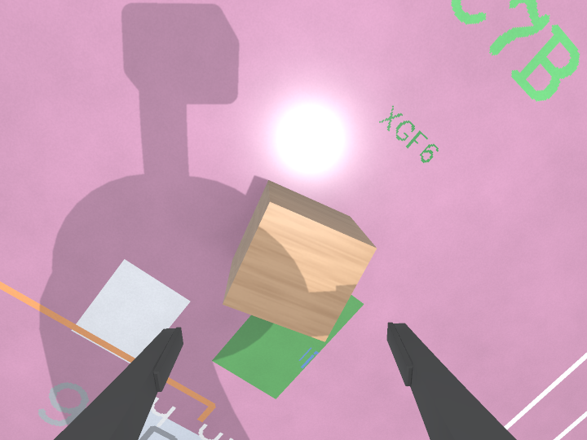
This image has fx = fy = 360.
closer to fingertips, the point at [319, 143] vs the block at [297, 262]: block at [297, 262]
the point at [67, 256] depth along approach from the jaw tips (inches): 2
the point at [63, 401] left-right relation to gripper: left
